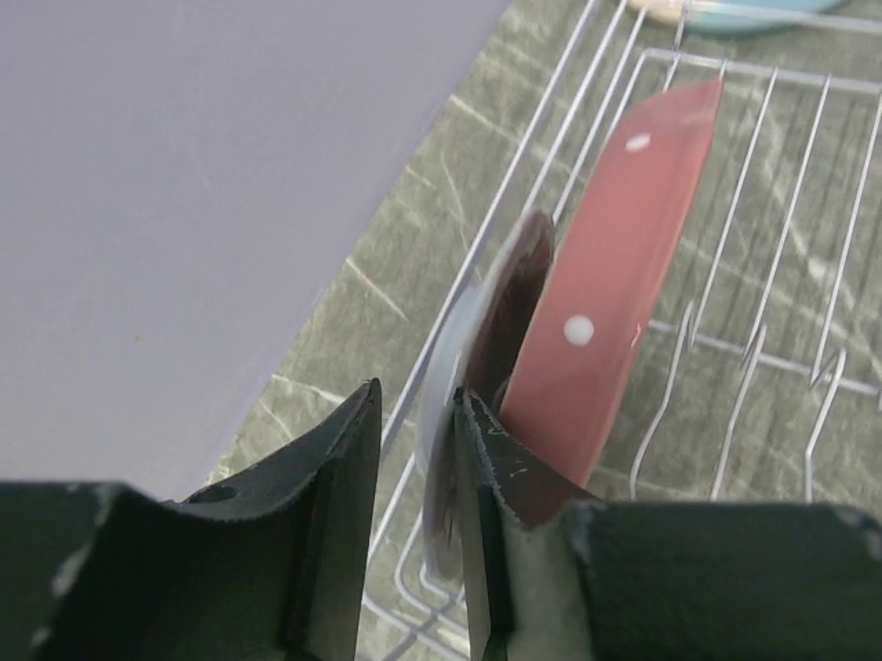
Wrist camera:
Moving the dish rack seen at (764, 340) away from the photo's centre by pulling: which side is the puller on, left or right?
right
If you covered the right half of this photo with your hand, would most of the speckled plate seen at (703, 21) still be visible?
no
